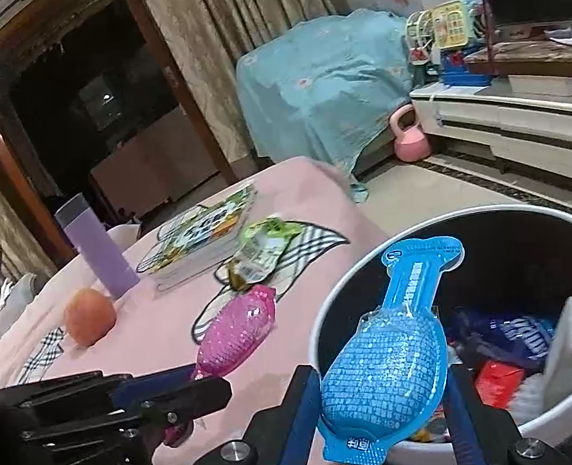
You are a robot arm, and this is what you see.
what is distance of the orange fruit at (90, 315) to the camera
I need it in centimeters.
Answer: 57.1 cm
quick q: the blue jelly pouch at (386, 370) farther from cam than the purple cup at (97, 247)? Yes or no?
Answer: No
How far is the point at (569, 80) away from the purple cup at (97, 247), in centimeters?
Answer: 117.0 cm
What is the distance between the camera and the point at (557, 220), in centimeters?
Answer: 22.3 cm
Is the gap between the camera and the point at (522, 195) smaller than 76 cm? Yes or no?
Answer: No
